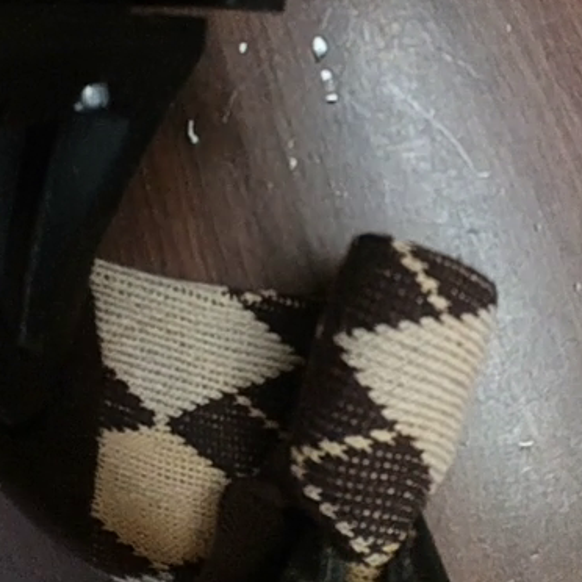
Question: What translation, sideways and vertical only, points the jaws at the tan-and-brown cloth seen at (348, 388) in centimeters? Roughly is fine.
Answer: left: 0 cm, up: 4 cm

